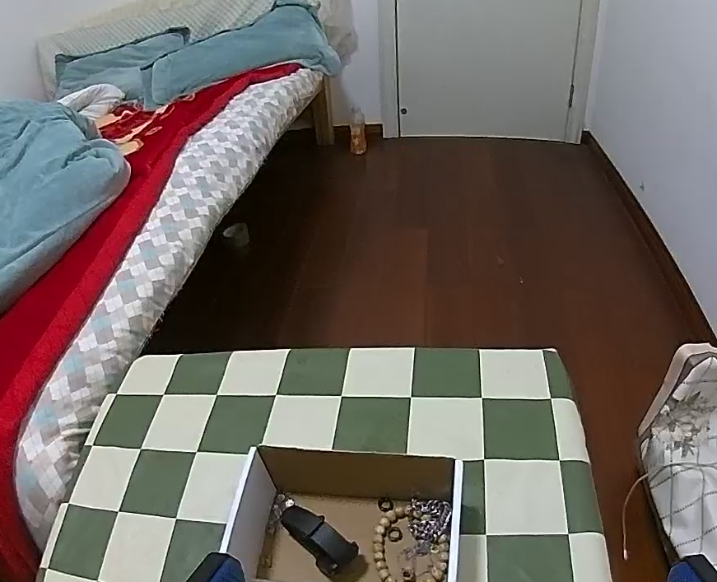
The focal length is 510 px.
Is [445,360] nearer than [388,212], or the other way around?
[445,360]

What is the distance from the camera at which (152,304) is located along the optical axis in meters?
0.798

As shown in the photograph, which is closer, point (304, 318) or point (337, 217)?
point (304, 318)

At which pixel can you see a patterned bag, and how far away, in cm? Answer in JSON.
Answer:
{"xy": [705, 478], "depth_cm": 62.5}

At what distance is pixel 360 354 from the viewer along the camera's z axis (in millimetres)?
599

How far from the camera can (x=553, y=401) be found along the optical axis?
508 mm

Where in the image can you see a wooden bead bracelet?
(405, 554)

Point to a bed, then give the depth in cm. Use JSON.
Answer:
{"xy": [46, 282], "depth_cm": 76.9}

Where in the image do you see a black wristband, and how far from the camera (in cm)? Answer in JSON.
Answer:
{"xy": [318, 541], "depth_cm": 36.6}

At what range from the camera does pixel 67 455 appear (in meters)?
0.548

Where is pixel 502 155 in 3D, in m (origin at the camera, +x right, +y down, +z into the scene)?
(0.613, -0.632, 2.176)

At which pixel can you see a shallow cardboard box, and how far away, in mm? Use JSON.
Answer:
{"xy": [262, 503], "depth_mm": 423}

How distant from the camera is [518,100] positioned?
220.6 centimetres

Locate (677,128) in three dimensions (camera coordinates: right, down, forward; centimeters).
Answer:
(91.6, -55.7, 127.4)

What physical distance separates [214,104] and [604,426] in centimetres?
141.7

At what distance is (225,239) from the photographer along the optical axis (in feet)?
5.684

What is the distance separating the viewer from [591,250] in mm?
1526

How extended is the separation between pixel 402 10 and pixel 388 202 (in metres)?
0.948

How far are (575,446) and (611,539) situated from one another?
499 millimetres

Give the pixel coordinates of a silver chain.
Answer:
[429, 516]

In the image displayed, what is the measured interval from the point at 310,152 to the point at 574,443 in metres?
2.128

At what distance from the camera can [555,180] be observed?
1949mm

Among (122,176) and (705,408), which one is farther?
(122,176)
